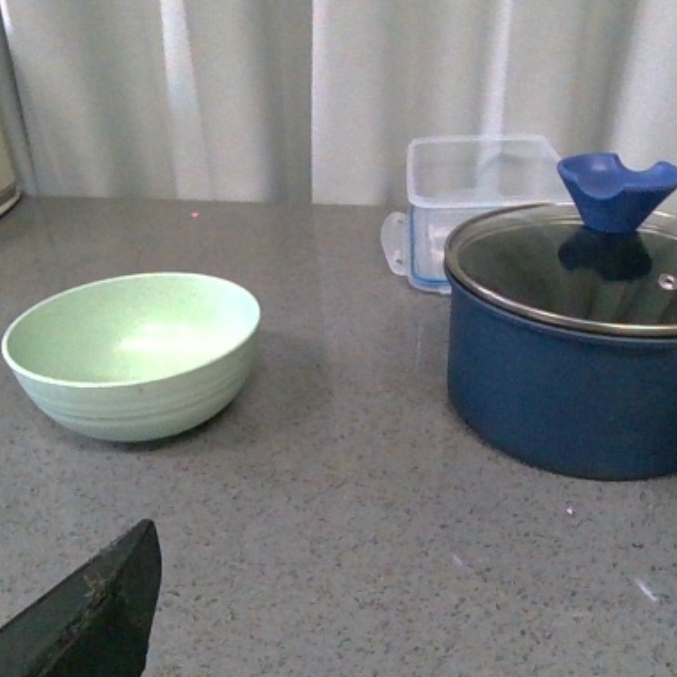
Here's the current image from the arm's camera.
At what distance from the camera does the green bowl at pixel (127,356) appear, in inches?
Roughly 17.1in.
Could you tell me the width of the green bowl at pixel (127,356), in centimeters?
Roughly 12.6cm.
